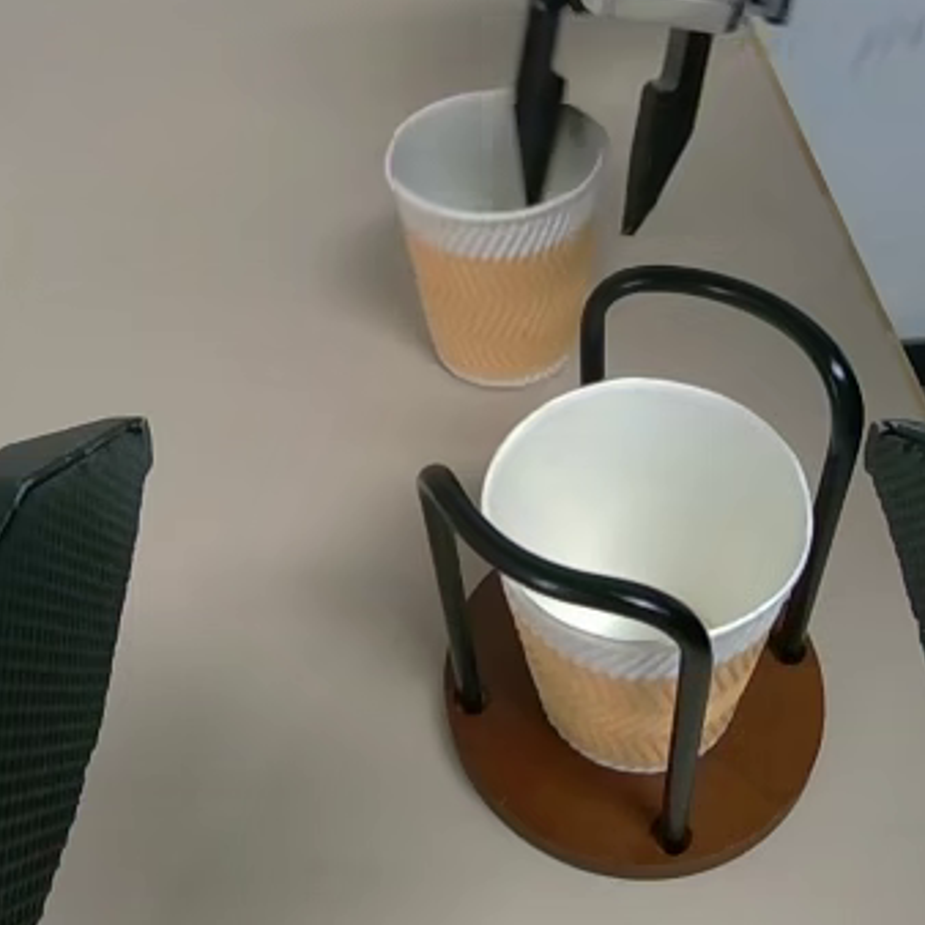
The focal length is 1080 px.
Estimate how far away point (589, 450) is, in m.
0.273
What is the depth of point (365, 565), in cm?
34.0
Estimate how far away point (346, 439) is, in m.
0.375
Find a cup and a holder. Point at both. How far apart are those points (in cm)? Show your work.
Cup: at (499, 264), depth ≈ 33.5 cm
Holder: at (543, 789), depth ≈ 28.4 cm
Offset across the image ≈ 14.4 cm
Depth offset = 33.5 - 28.4 = 5.1 cm
Straight-line distance = √(offset across the image² + depth offset²) = √(14.4² + 5.1²) = 15.3 cm
